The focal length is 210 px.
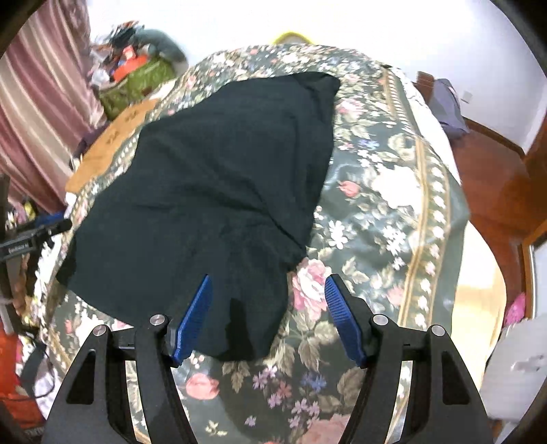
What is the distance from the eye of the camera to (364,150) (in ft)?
0.72

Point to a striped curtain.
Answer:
[44,102]

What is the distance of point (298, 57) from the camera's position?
499 millimetres

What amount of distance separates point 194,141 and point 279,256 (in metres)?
0.18

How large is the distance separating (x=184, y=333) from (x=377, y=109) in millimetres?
356

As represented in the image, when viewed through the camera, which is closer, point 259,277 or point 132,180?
point 259,277

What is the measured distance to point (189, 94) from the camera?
0.55 m

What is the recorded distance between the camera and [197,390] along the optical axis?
129 mm

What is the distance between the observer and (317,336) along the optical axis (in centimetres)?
16.9

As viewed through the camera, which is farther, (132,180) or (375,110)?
(375,110)

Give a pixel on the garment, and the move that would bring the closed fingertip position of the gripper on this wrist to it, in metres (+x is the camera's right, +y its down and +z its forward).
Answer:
(218, 178), offset (-0.052, -0.088, 0.086)

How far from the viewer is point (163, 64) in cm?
115.4

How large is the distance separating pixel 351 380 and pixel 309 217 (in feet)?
0.55

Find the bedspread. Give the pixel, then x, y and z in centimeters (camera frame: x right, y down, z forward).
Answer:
[382,212], at (11.8, -1.5, 19.4)

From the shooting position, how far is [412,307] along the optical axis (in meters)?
0.16

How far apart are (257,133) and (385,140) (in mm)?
159

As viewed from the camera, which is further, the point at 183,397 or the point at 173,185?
the point at 173,185

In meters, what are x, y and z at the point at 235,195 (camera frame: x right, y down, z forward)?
(-0.032, -0.031, 0.210)

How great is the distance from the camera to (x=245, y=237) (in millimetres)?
199

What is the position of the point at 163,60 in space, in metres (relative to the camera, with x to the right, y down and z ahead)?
(-0.827, -1.324, 1.140)
